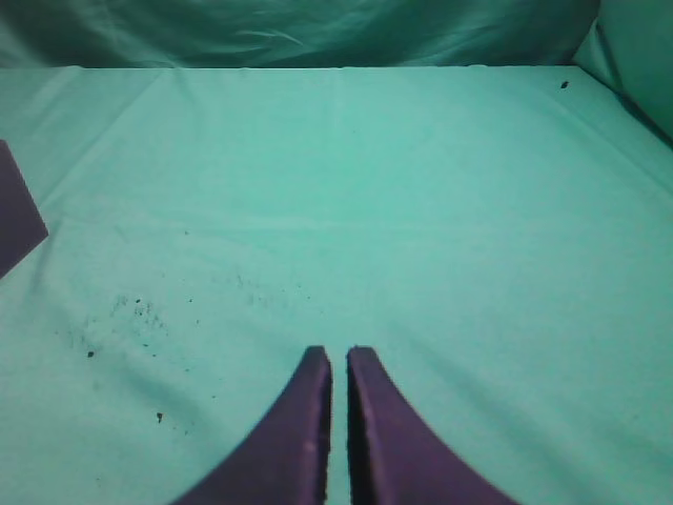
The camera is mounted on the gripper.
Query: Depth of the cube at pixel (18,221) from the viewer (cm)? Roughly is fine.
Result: Approximately 37 centimeters
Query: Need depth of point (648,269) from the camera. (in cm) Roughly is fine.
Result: Approximately 34 centimeters
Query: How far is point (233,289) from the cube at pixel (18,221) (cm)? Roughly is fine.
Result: Approximately 17 centimeters
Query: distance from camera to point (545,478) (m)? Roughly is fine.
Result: Approximately 0.23 meters
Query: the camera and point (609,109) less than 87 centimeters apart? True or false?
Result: True
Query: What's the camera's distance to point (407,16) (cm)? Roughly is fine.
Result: Approximately 63 centimeters
